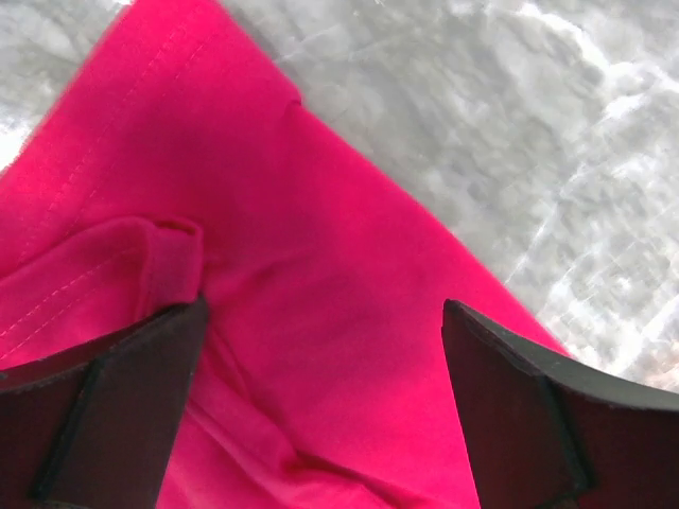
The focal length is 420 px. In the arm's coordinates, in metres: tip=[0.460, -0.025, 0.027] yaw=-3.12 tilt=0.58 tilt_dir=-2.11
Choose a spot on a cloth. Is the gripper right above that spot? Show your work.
Cloth: at (180, 177)
Where the gripper would land: (312, 292)
Offset right in the image ≈ -0.042 m
Offset up in the image ≈ 0.047 m
Image right, in the arm's axes = (cos(yaw), sin(yaw)) = (cos(-3.12), sin(-3.12)) = (-1.000, -0.022)
Image up, in the arm's axes = (-sin(yaw), cos(yaw)) = (0.022, -1.000)
Move = offset right × image right + offset up × image up = -0.042 × (-1.000, -0.022) + 0.047 × (0.022, -1.000) = (0.043, -0.046) m
New position = tip + move = (0.460, -0.025) + (0.043, -0.046) = (0.503, -0.071) m
Length of the move = √(0.043² + (-0.046)²) = 0.063 m
Lined up (within 0.02 m)? 0.063 ≥ 0.02, so no
